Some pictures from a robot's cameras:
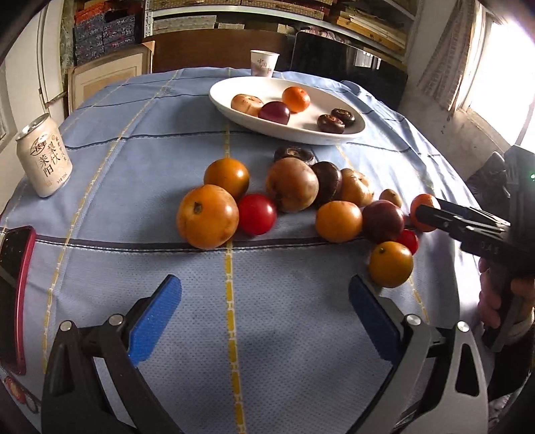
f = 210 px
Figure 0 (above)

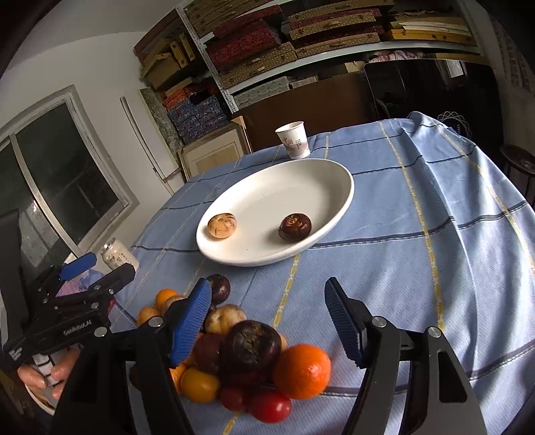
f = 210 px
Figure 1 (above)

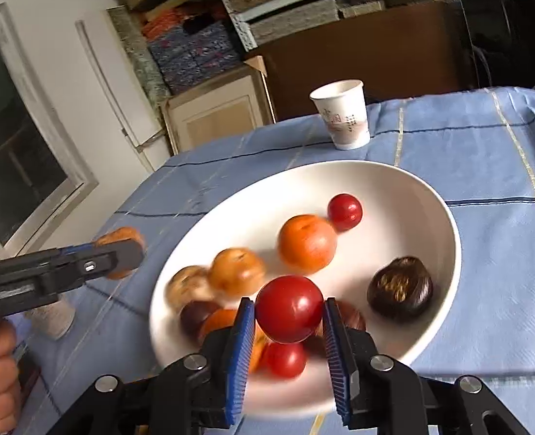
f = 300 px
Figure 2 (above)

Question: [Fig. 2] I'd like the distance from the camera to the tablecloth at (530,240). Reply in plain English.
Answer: Seen from the camera, the tablecloth at (530,240) lies at a depth of 16.5 cm.

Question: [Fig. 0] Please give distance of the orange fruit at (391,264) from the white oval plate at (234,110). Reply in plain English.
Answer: Taking depth into account, the orange fruit at (391,264) and the white oval plate at (234,110) are 21.9 cm apart.

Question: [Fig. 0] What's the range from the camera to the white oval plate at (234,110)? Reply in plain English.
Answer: Measured from the camera, the white oval plate at (234,110) is 21.2 cm away.

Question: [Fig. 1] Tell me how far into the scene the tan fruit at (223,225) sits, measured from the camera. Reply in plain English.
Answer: The distance between the lens and the tan fruit at (223,225) is 30.6 cm.

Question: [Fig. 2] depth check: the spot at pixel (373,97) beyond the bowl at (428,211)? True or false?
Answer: true

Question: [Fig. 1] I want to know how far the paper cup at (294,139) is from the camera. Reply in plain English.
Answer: Looking through the camera, the paper cup at (294,139) is about 44.8 cm away.

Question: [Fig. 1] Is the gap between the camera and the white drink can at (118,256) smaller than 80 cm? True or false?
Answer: true

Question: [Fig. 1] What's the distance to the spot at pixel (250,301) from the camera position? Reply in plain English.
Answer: Along the camera's viewing axis, the spot at pixel (250,301) is 22.1 cm out.

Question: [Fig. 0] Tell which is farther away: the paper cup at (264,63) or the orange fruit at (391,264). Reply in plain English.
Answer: Of the two, the paper cup at (264,63) and the orange fruit at (391,264), the farther is the paper cup.

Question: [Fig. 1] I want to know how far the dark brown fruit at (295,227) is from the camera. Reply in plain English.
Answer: The dark brown fruit at (295,227) sits 24.3 cm from the camera.

